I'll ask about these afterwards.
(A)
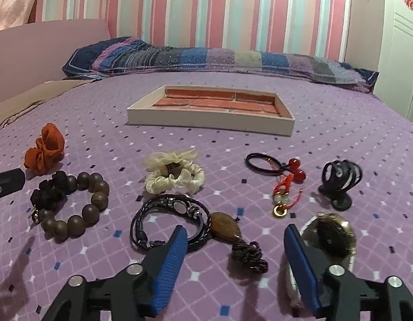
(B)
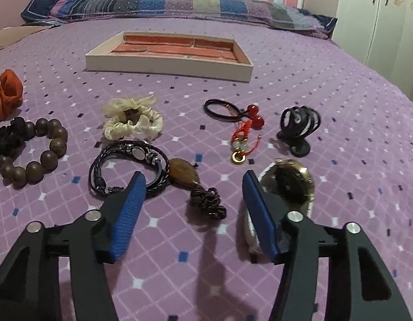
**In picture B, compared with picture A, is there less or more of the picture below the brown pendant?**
More

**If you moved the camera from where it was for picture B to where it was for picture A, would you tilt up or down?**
Up

